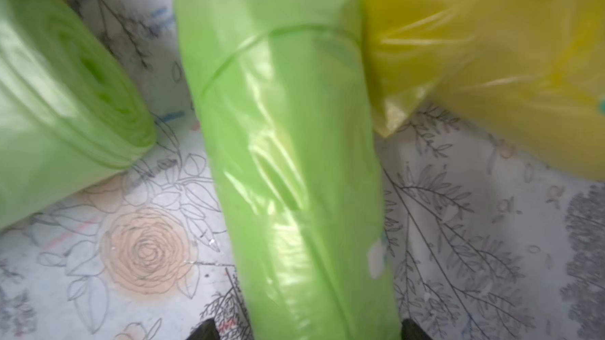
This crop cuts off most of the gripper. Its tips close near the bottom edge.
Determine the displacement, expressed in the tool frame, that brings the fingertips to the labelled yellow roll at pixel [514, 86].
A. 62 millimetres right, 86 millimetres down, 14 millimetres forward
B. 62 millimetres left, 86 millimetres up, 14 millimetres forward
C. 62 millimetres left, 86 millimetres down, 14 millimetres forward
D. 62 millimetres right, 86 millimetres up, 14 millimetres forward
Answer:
D
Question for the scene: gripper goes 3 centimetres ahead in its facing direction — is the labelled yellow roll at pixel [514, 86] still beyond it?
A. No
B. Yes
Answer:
A
